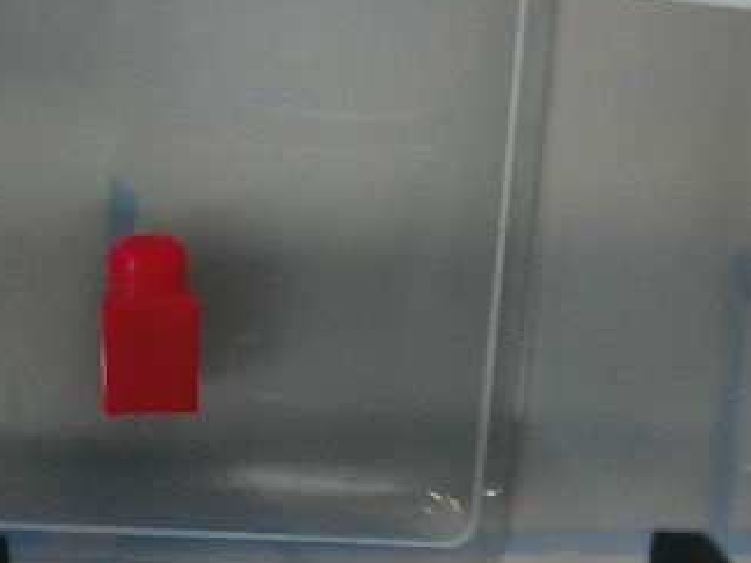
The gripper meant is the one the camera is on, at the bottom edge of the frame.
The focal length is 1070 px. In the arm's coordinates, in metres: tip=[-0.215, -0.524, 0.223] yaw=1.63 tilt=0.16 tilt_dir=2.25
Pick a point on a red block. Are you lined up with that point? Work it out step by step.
Red block: at (151, 325)
Where the gripper would land: (207, 320)
Error right in the image ≈ -0.021 m
Error up in the image ≈ 0.004 m
Image right, in the arm's axes = (cos(yaw), sin(yaw)) = (cos(1.63), sin(1.63)) = (-0.059, 0.998)
Image up, in the arm's axes = (-sin(yaw), cos(yaw)) = (-0.998, -0.059)
Move = error right * image right + error up * image up = -0.021 * (-0.059, 0.998) + 0.004 * (-0.998, -0.059) = (-0.003, -0.021) m
New position = tip + move = (-0.215, -0.524) + (-0.003, -0.021) = (-0.218, -0.545) m
Distance to move = sqrt((-0.003)^2 + (-0.021)^2) = 0.021 m
Lined up (within 0.02 m)? 0.021 >= 0.02, so no
